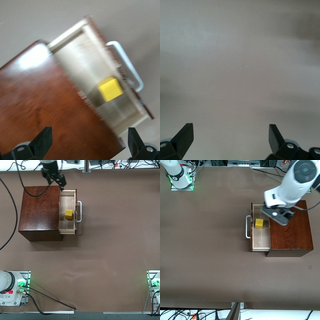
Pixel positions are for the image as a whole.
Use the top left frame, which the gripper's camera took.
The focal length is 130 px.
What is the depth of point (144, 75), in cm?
53.4
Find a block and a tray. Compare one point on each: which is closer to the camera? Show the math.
Block: pixel (109, 89), depth ≈ 38.6 cm
Tray: pixel (81, 60), depth ≈ 48.6 cm
Depths: 38.6 < 48.6
Closer: block
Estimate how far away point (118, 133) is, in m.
0.393
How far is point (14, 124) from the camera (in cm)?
29.6
